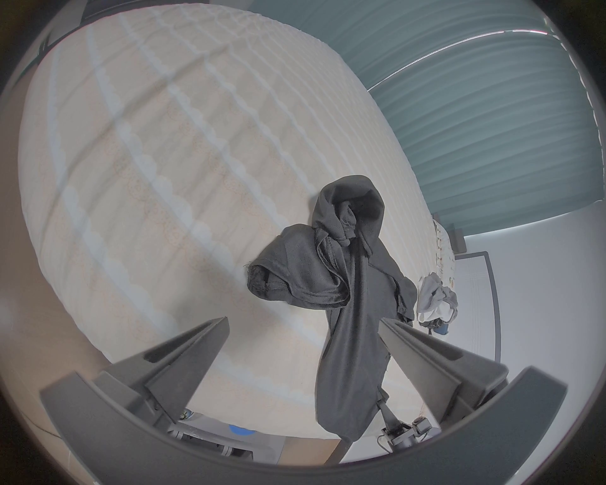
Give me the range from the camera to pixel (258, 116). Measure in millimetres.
192 millimetres
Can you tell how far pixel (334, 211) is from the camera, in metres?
0.208 metres
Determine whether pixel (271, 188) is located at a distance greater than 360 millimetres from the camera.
no
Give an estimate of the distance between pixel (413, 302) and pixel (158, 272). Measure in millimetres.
518 millimetres
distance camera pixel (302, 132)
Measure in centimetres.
24.6 centimetres
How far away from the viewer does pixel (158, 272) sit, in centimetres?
10.5 centimetres
